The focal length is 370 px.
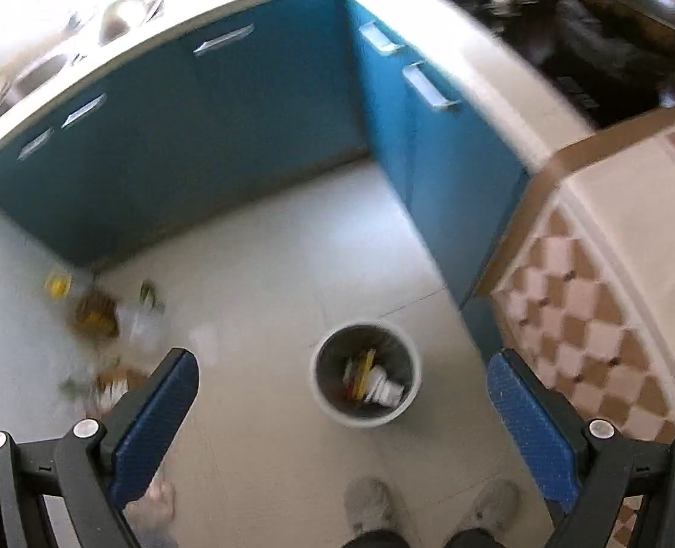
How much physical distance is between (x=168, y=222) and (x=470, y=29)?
1.162m

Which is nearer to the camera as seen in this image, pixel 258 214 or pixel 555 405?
pixel 555 405

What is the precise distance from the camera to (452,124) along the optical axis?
1.827 ft

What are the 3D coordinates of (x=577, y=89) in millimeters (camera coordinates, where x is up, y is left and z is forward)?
(254, -343, 384)

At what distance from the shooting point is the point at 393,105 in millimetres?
776

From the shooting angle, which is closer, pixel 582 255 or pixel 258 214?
pixel 582 255

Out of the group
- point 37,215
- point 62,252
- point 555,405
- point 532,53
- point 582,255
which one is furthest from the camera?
point 62,252

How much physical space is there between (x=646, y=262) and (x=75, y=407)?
1.371m

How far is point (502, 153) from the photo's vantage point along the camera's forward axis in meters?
0.457

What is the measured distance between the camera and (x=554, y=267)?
40.8cm

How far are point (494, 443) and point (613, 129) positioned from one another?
2.848 feet

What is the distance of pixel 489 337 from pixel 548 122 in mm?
538

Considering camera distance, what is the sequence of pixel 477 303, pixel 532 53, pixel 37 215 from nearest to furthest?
1. pixel 532 53
2. pixel 477 303
3. pixel 37 215

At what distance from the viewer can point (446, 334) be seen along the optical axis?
40.75 inches

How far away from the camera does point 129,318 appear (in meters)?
1.002

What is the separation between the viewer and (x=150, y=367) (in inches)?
43.31

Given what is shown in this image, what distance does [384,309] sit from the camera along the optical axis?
1.091 metres

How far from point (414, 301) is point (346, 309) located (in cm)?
20.7

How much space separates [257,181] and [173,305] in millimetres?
529

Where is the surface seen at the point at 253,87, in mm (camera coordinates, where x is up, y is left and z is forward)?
(500, 229, 871)

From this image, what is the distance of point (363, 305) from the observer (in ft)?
3.617

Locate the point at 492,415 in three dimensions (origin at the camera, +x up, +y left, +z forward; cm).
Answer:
(-41.3, -44.2, 92.5)
